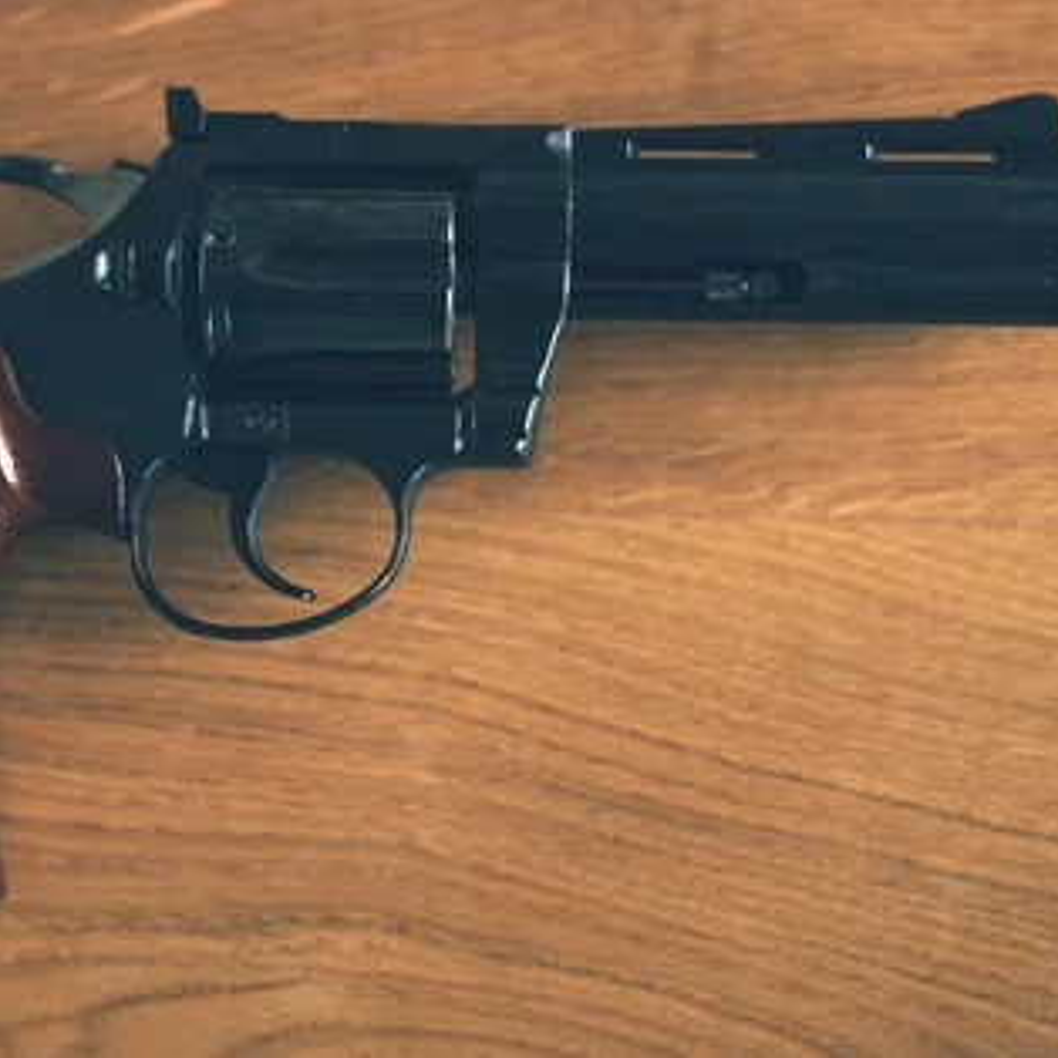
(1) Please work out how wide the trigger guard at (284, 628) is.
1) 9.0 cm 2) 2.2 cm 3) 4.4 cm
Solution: 3
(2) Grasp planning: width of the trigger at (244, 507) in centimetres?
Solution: 0.9 cm
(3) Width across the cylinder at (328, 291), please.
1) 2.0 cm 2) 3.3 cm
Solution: 2
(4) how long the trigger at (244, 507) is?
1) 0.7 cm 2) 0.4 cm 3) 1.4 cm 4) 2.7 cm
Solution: 4
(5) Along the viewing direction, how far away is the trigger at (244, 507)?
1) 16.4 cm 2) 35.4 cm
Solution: 2
